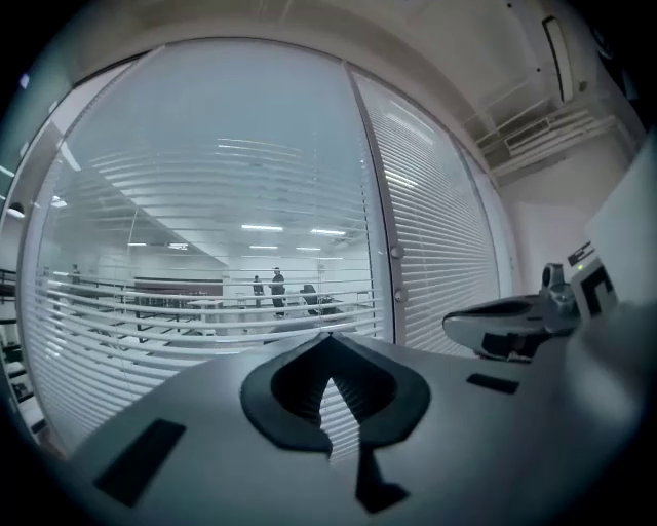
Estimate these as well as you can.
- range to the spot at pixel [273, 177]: 28.6 centimeters
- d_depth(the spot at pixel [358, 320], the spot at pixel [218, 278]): 7.9 centimeters
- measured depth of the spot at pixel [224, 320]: 22.1 centimeters
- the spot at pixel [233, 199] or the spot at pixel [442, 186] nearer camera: the spot at pixel [233, 199]
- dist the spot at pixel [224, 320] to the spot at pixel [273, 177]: 28.6 centimeters
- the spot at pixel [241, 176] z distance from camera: 26.0 centimeters
